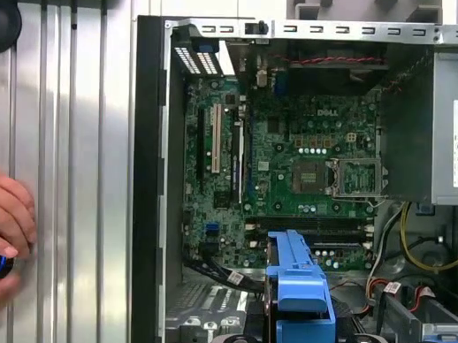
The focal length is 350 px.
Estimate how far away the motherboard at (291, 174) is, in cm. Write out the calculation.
Real size ~ 24.4 cm
Edge pixels: (186, 171), (381, 178)
Apparent size = sqrt((381 - 186)**2 + (178 - 171)**2) = 195 px
Distance from the camera = focal length * real size / apparent size = 350 * 24.4 / 195 = 43.8 cm
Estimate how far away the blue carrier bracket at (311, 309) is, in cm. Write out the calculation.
Real size ~ 2.0 cm
Edge pixels: (279, 313), (332, 308)
Apparent size = sqrt((332 - 279)**2 + (313 - 308)**2) = 53 px
Distance from the camera = focal length * real size / apparent size = 350 * 2.0 / 53 = 13.2 cm
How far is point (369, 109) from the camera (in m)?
0.45
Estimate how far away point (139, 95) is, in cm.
29.1
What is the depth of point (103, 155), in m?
0.47
